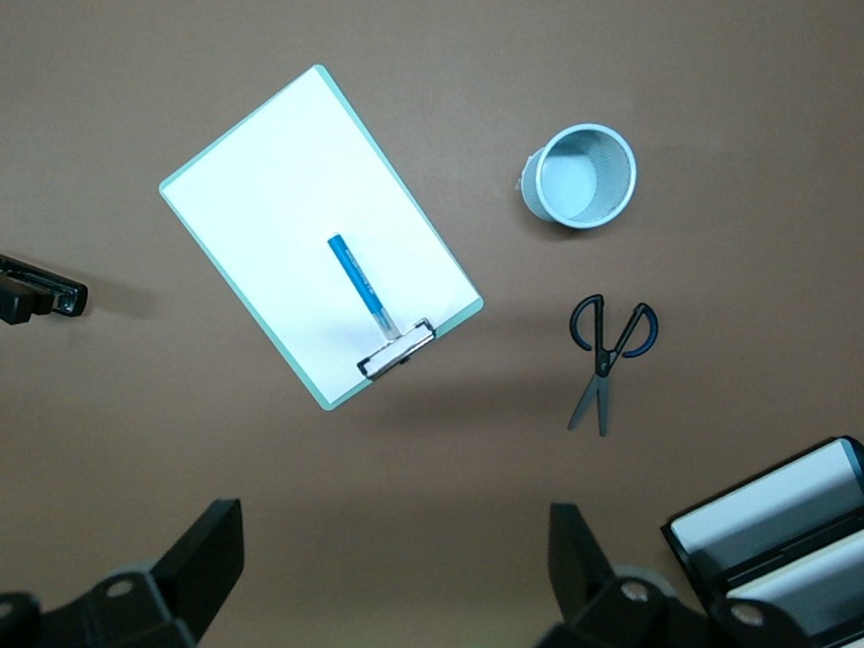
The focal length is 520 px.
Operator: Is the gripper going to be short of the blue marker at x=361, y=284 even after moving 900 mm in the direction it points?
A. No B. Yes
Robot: A
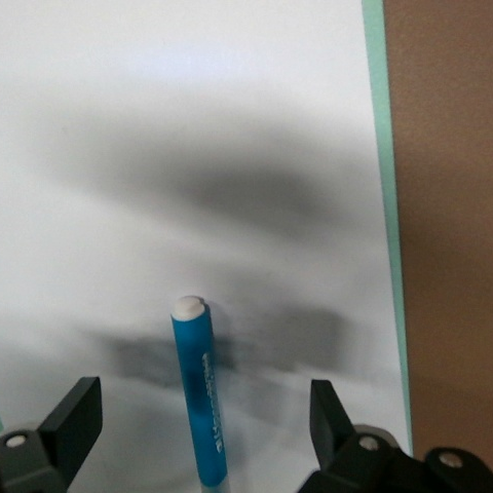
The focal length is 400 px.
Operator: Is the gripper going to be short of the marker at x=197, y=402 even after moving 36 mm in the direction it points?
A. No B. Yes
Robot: A
